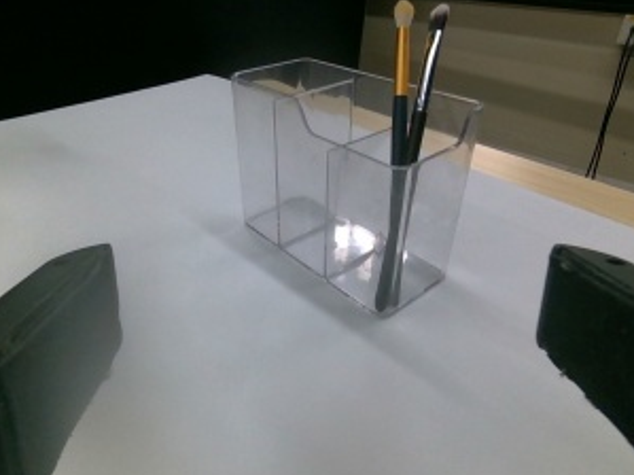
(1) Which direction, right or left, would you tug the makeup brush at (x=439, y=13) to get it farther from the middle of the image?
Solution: Right
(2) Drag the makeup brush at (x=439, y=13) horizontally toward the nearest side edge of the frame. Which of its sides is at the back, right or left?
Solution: Left
